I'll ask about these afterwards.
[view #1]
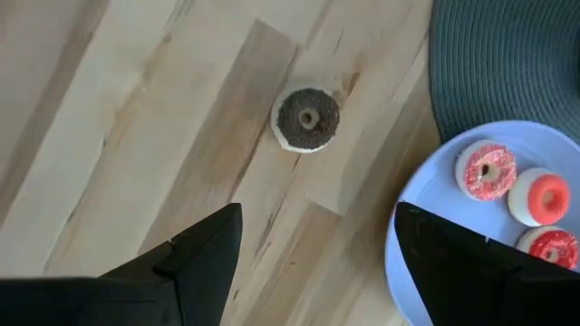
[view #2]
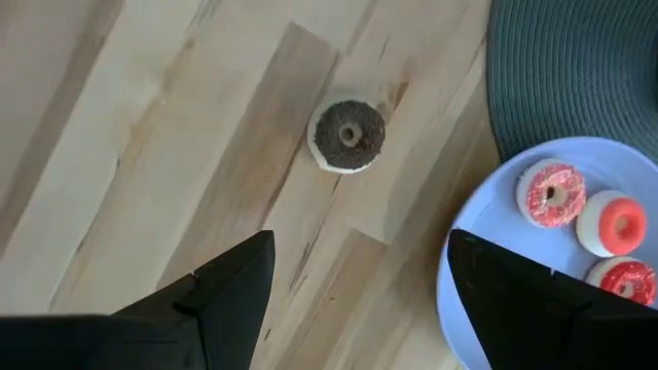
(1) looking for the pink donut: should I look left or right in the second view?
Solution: right
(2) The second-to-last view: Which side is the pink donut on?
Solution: right
